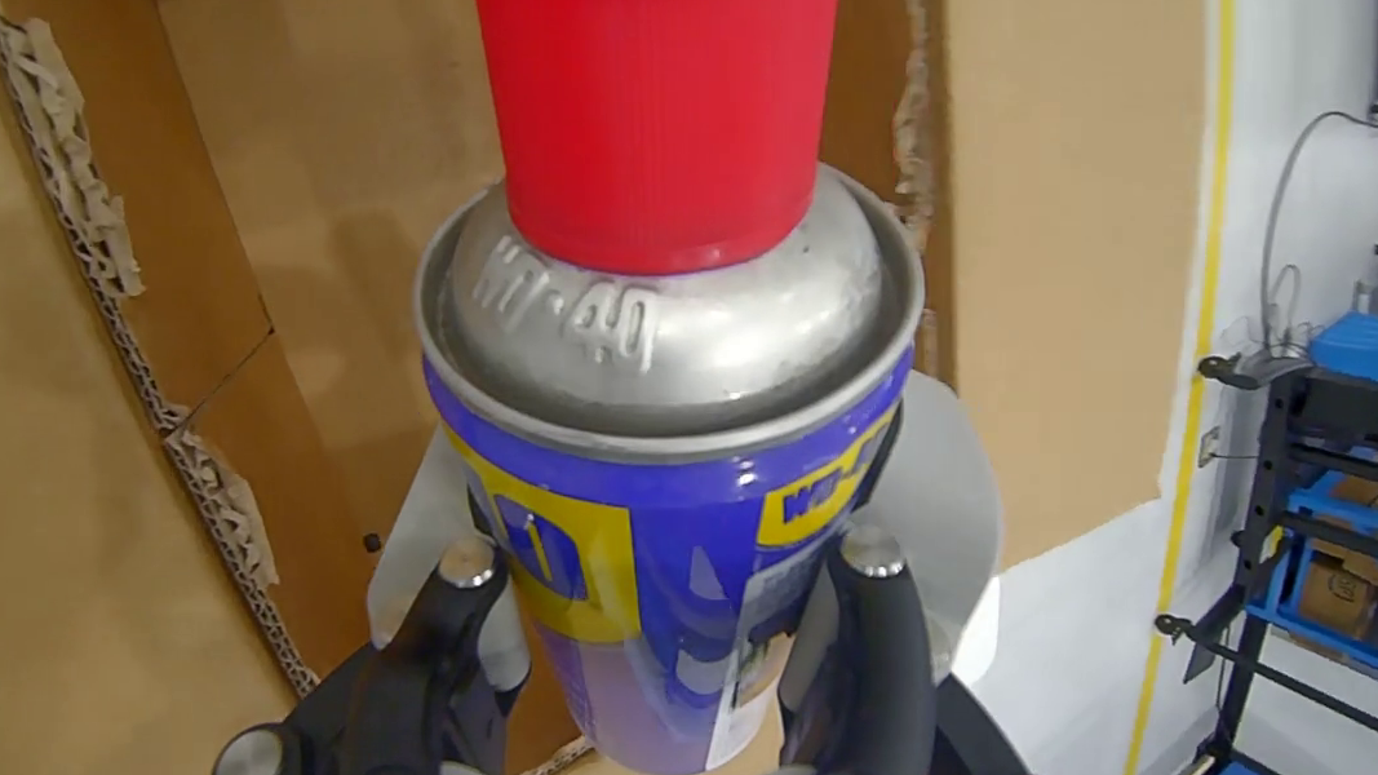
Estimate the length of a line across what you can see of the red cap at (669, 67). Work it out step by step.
Real size ≈ 3.3 cm
Edges: (489, 75), (827, 60)
Size in pixels = √((827 - 489)² + (75 - 60)²) = 338 px
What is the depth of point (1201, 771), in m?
2.61
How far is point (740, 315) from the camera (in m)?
0.07
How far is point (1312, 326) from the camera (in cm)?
217.2
